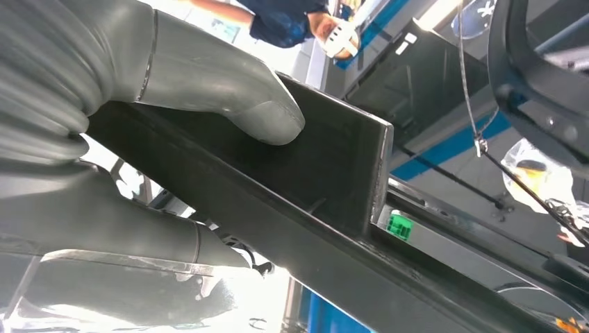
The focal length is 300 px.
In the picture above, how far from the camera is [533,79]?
10.16 inches
